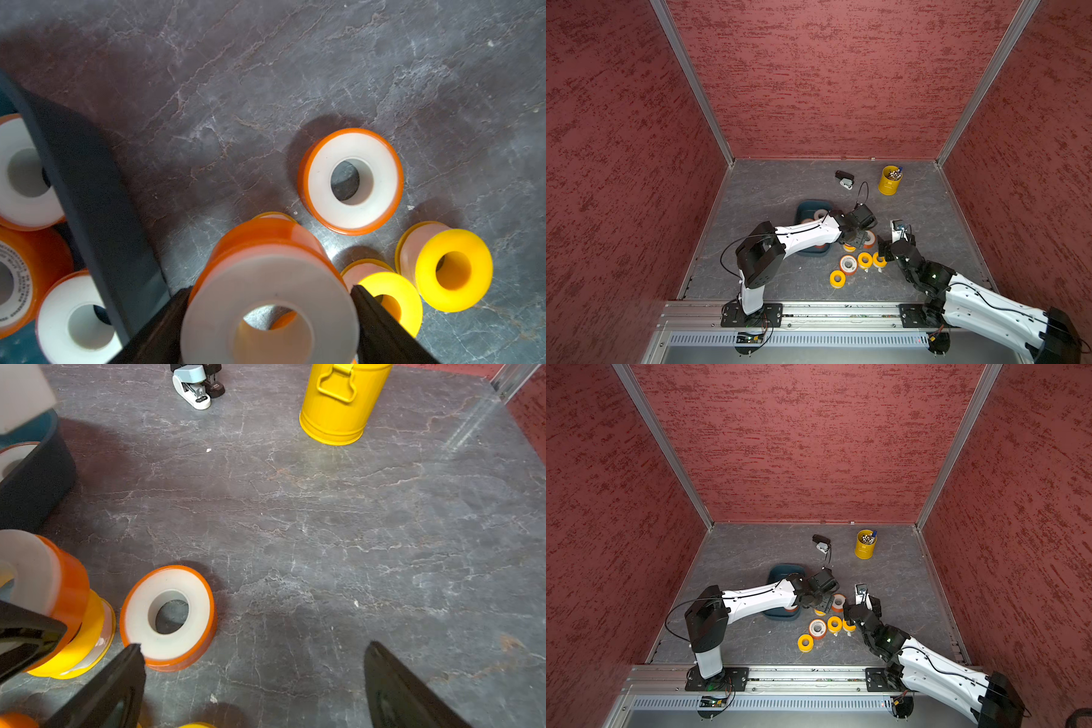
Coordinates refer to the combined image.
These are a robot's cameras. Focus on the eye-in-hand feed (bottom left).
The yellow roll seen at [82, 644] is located 0.141 m from the end effector's fingertips.
